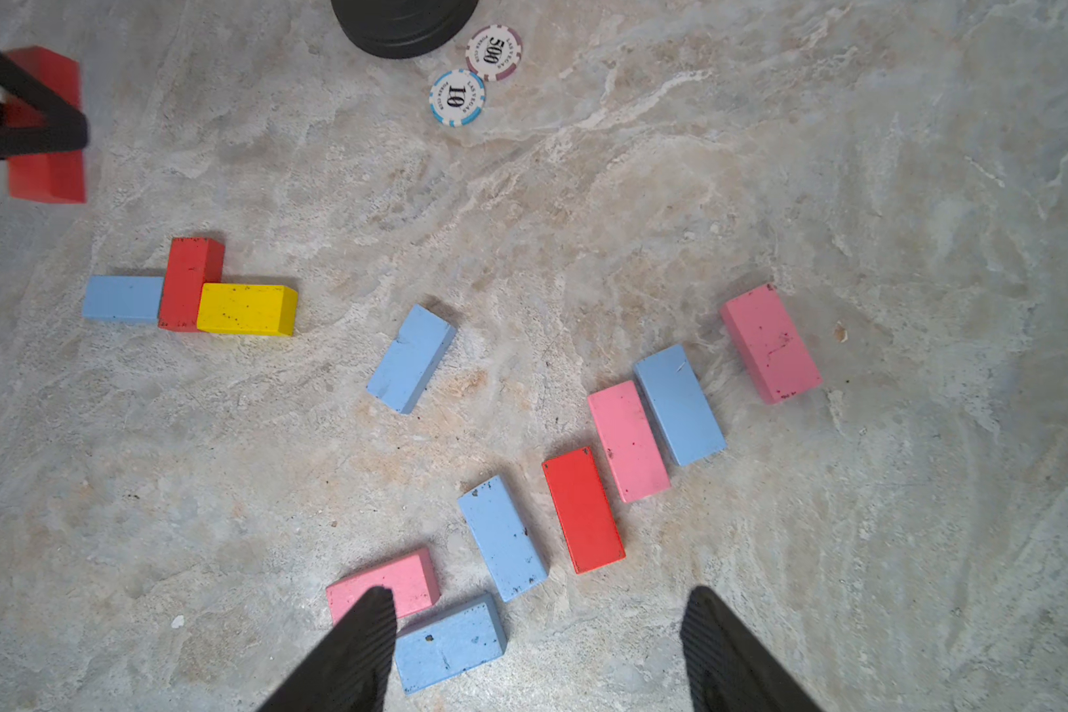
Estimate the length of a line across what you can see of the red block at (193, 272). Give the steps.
Physical size ≈ 6.2 cm
Edge pixels: (182, 331), (200, 237)
Apparent size = √((200 - 182)² + (331 - 237)²) = 96 px
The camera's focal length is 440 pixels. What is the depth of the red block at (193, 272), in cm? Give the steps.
Depth = focal length × physical size / apparent size = 440 × 6.2 / 96 = 28.4 cm
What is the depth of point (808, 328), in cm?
26.3
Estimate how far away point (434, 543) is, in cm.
27.2
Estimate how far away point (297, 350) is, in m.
0.303
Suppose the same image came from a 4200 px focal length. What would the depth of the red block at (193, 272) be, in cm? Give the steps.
Depth = focal length × physical size / apparent size = 4200 × 6.2 / 96 = 271.2 cm
